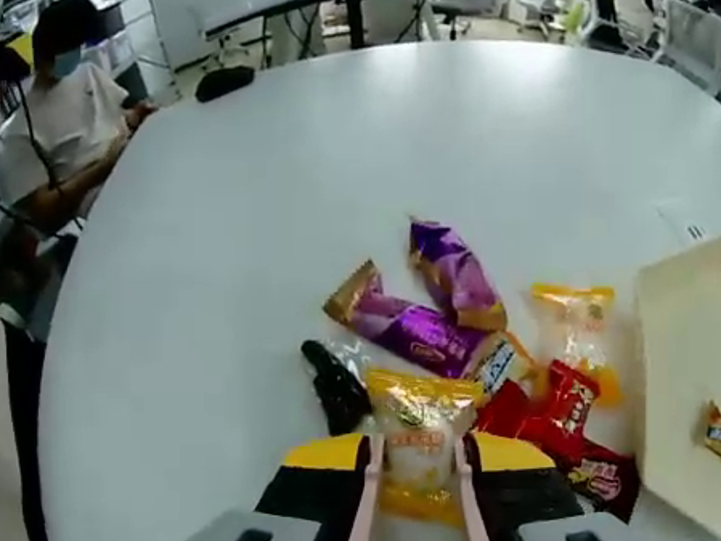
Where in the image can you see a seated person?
[53, 122]

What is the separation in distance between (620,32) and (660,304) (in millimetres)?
2329

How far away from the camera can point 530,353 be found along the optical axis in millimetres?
155

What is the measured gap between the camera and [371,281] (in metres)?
0.182

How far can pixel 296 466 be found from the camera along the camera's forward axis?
0.264 ft

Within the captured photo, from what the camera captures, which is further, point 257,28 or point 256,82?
point 257,28

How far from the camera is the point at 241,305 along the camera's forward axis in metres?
0.203

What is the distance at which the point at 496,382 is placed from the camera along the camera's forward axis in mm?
143

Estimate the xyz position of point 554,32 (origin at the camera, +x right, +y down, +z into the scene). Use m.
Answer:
(2.146, -2.908, 2.825)

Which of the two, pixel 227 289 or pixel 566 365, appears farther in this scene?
pixel 227 289

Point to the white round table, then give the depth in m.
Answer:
(222, 235), 0.243 m

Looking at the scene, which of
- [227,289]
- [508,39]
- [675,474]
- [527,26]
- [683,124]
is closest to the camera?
[675,474]

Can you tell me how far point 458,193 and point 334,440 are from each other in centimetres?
19.2

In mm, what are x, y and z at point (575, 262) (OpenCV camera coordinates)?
(135, -6, 185)

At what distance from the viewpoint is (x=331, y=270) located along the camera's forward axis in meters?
0.208

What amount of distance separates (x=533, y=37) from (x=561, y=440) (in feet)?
13.654

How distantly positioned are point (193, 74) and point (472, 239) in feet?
14.171

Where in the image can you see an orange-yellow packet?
[575, 323]

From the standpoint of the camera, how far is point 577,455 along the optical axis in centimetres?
10.7

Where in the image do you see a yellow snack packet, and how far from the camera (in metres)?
[418,427], 0.126 metres

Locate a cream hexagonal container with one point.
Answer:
(713, 331)

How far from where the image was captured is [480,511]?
59 mm
